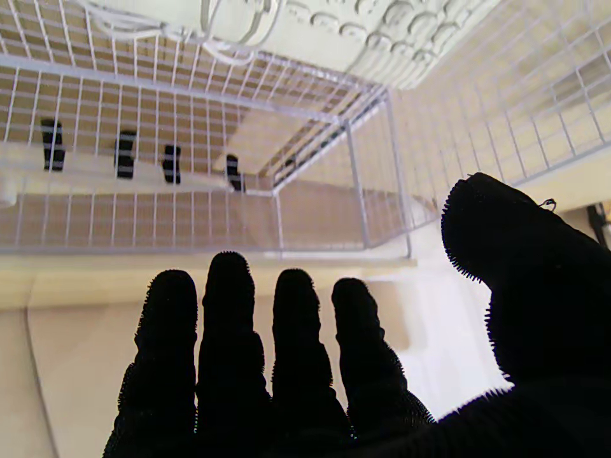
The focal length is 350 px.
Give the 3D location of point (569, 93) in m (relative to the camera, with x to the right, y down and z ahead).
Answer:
(0.296, -0.151, 0.369)

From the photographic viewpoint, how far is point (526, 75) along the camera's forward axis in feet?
1.103

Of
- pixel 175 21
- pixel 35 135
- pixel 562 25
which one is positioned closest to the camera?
pixel 175 21

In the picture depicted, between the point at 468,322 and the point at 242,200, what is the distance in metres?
0.493

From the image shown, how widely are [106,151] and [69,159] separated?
1.81 inches

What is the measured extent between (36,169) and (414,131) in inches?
17.83

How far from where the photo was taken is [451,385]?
0.597m

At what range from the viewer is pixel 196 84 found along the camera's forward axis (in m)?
0.307

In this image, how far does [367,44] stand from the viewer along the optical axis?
0.210m

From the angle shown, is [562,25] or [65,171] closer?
[562,25]

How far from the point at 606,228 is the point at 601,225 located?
0.45 inches

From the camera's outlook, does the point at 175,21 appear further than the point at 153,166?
No

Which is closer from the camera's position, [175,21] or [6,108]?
[175,21]

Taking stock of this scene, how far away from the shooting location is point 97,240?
41.5 centimetres

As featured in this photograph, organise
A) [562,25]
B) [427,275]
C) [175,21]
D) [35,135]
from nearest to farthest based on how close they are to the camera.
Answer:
1. [175,21]
2. [562,25]
3. [35,135]
4. [427,275]

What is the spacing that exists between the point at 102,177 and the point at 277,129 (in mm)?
223

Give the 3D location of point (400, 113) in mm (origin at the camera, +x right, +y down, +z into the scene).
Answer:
(110, -133, 395)

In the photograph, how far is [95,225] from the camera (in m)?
0.421

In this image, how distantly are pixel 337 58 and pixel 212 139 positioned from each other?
237 mm

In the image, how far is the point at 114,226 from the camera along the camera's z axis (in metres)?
0.427

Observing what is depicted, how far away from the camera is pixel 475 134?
0.451 m

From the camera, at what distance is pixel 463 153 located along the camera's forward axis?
1.663 feet

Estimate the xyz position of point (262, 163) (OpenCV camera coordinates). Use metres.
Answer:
(-0.057, -0.089, 0.480)
